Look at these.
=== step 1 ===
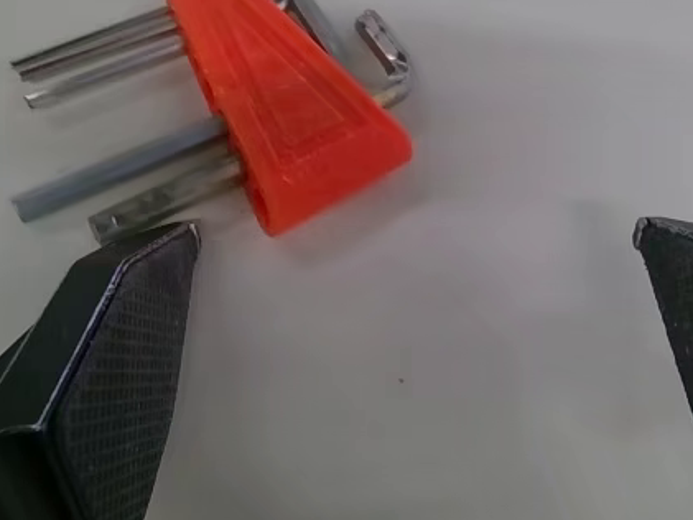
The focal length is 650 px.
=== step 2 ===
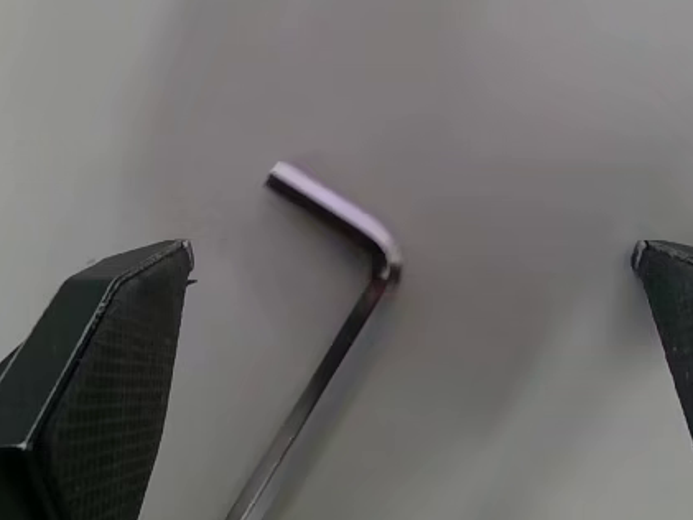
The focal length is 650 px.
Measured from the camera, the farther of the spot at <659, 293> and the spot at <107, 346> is the spot at <659, 293>.
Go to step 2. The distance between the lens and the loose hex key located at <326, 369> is 110mm.
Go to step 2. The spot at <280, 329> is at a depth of 110mm.
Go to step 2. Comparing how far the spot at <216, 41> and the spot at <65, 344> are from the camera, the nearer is the spot at <65, 344>.
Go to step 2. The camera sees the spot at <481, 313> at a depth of 108mm.
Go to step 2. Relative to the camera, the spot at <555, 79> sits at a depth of 104mm.
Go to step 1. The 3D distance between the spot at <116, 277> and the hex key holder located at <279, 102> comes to 49mm.
